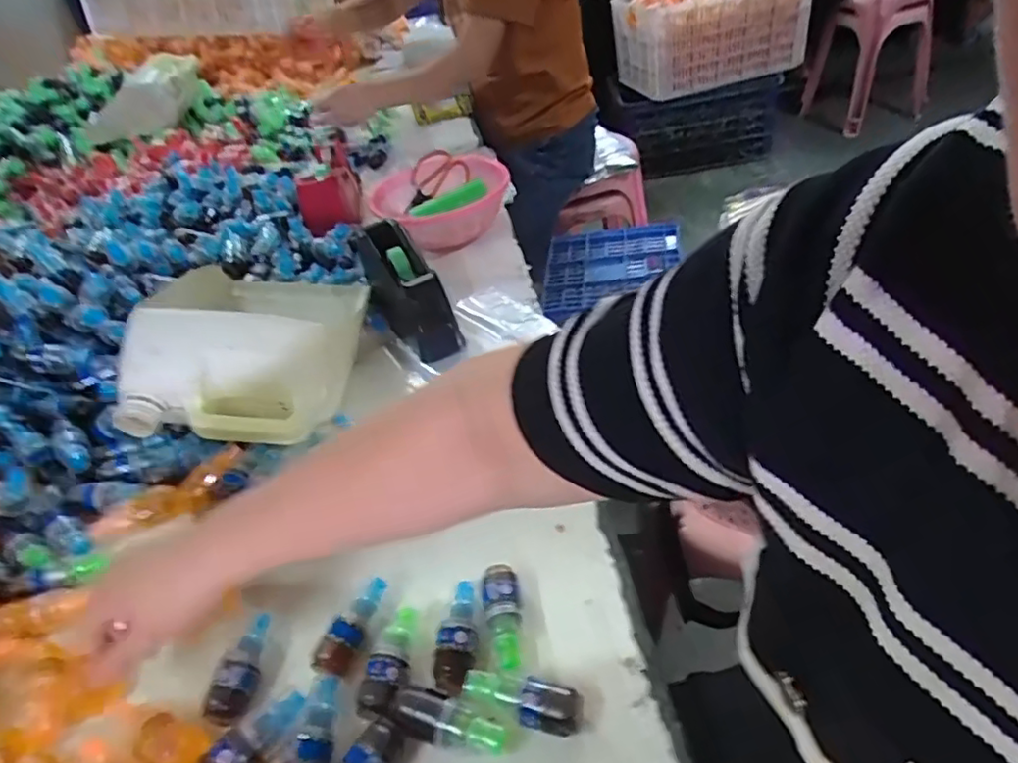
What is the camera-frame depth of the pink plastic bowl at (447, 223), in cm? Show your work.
Edges: (366, 202), (504, 202)
True size across the line of sight ~ 21.1 cm
Size in pixels = 504 - 366 = 138 px
Focal length ~ 620 px
Depth = focal length * true size / size in pixels = 620 * 21.1 / 138 = 94.8 cm
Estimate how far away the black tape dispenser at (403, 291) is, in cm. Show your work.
Edges: (371, 223), (439, 361)
True size across the line of sight ~ 19.1 cm
Size in pixels = sqrt((439 - 371)**2 + (361 - 223)**2) = 154 px
Depth = focal length * true size / size in pixels = 620 * 19.1 / 154 = 76.9 cm
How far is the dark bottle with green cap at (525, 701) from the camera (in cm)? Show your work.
Edges: (462, 683), (582, 716)
True size across the line of sight ~ 8.3 cm
Size in pixels = sqrt((582 - 462)**2 + (716 - 683)**2) = 124 px
Depth = focal length * true size / size in pixels = 620 * 8.3 / 124 = 41.5 cm
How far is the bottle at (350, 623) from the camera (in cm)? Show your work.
Edges: (383, 579), (322, 673)
True size across the line of sight ~ 8.5 cm
Size in pixels = sqrt((383 - 322)**2 + (673 - 579)**2) = 112 px
Depth = focal length * true size / size in pixels = 620 * 8.5 / 112 = 47.1 cm
